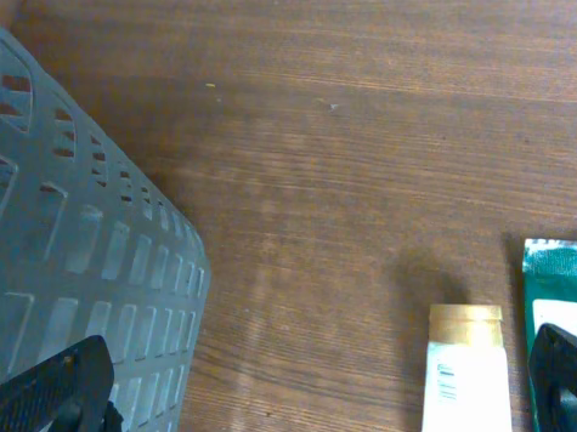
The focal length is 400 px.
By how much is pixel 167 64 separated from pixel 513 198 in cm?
36.3

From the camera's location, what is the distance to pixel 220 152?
1.245ft

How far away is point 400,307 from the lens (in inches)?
12.00

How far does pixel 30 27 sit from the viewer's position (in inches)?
19.01

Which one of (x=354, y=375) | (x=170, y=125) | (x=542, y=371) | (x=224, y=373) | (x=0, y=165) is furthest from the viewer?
(x=170, y=125)

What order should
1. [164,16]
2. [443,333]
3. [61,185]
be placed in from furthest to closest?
[164,16] > [443,333] > [61,185]

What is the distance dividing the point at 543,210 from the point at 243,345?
26.5 cm

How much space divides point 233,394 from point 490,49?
1.240 ft

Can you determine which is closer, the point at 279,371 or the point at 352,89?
the point at 279,371

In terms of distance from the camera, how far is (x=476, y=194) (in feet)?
1.045

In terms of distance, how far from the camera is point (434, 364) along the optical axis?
255 millimetres

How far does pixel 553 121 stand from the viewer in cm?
32.3

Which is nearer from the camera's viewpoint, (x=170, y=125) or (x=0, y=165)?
(x=0, y=165)

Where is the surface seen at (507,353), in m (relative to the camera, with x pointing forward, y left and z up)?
(0.276, -0.160, -0.101)

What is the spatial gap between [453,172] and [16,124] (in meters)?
0.302

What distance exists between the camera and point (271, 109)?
1.256ft

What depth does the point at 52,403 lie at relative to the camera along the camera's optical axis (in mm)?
77

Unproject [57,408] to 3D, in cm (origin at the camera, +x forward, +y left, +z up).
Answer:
(7.9, 4.5, -3.7)

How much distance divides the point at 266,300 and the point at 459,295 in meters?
0.154

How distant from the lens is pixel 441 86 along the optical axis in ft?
1.160

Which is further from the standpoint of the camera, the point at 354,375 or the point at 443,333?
the point at 354,375

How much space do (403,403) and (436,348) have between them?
0.195 ft

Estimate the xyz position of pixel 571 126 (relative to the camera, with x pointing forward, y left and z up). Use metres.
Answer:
(0.319, -0.241, 0.076)
